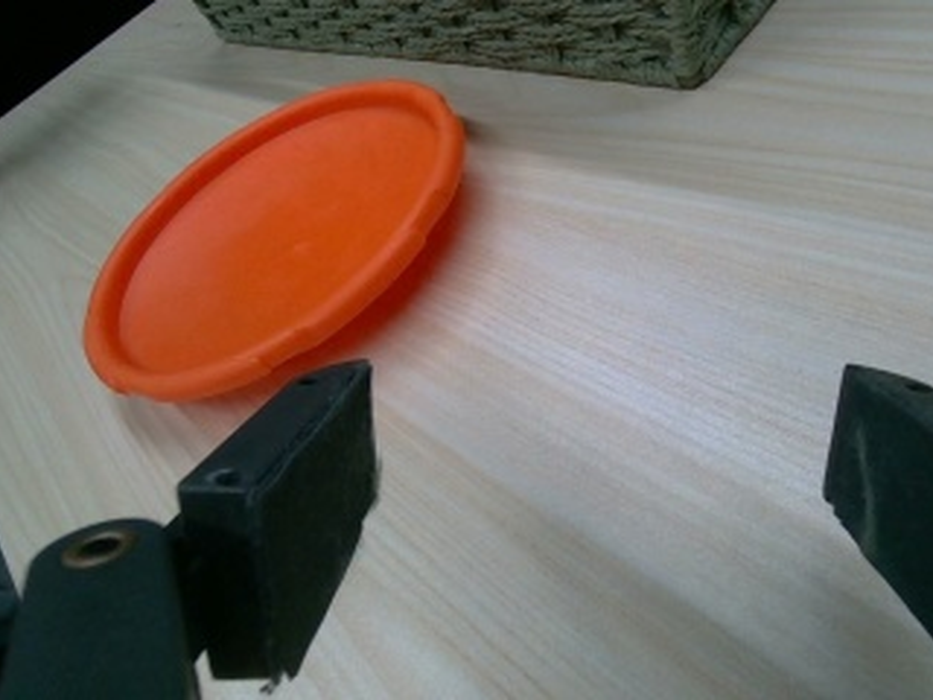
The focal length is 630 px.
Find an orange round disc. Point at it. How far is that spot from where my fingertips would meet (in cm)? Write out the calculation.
Where the fingertips would meet: at (588, 398), depth ≈ 11.2 cm
Orange round disc: at (278, 234), depth ≈ 24.2 cm
Forward = object depth − fingertip depth = 24.2 − 11.2 = 13.0 cm
Right of the fingertips ≈ -10.8 cm
Down from the fingertips ≈ -5.3 cm
Straight-line distance = √(forward² + right² + down²) = √(13.0² + (-10.8)² + (-5.3)²) = 17.7 cm
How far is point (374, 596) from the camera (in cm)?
14.6
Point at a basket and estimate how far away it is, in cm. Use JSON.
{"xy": [648, 42], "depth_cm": 20.6}
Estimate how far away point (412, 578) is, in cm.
14.5
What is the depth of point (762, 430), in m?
0.14
